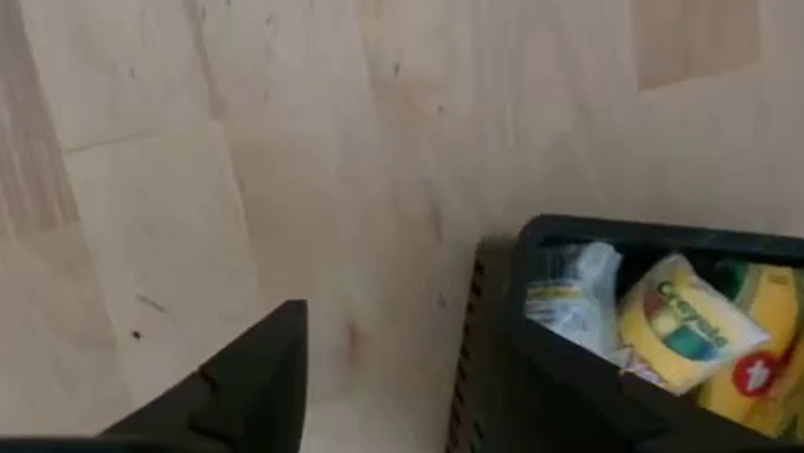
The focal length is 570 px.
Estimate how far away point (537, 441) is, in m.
0.078
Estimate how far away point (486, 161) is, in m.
0.186
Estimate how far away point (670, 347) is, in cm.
14.9
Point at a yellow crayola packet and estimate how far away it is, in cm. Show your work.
Position in the image: (686, 329)
Endpoints: (631, 292), (715, 369)
Apparent size = sqrt((715 - 631)^2 + (369 - 292)^2) = 114 px
Real size: about 3.1 cm
Depth = focal length * real size / apparent size = 570 * 3.1 / 114 = 15.5 cm
